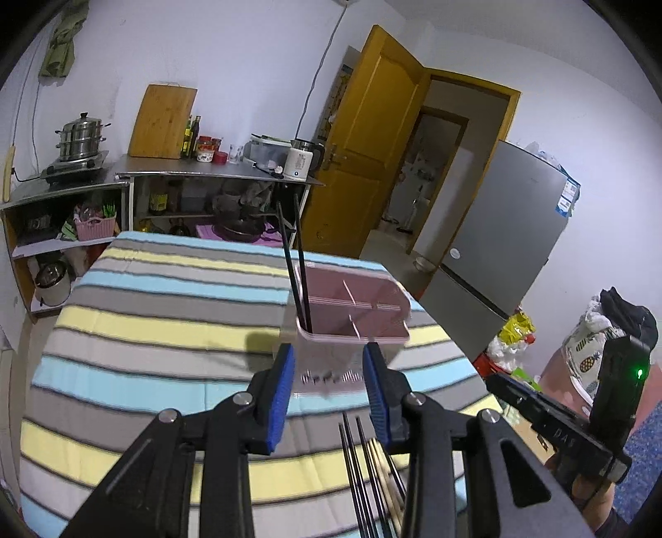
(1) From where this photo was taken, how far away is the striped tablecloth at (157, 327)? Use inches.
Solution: Its depth is about 11.9 in.
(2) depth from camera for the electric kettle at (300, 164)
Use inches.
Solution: The depth is 51.9 in.
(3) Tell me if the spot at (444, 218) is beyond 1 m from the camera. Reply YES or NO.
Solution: YES.
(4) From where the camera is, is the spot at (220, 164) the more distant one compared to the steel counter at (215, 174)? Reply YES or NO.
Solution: YES.
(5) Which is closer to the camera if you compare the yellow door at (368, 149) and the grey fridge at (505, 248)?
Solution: Pretty sure it's the grey fridge.
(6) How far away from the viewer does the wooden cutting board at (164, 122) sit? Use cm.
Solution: Its depth is about 97.4 cm.
